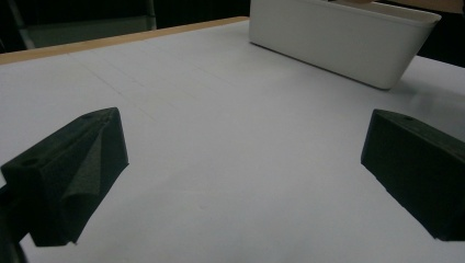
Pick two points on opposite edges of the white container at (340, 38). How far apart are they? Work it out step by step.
True span: about 25.8 cm
Opposite edges: (250, 19), (417, 53)
Span in pixels = sqrt((417 - 250)^2 + (53 - 19)^2) = 170 px
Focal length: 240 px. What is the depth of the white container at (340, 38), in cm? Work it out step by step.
Distance from the camera = focal length * true span / span in pixels = 240 * 25.8 / 170 = 36.4 cm
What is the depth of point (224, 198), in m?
0.175
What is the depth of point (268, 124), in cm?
25.5
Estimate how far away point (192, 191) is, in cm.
17.8
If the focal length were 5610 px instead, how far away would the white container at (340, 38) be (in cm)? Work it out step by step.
Distance from the camera = focal length * true span / span in pixels = 5610 * 25.8 / 170 = 851.4 cm
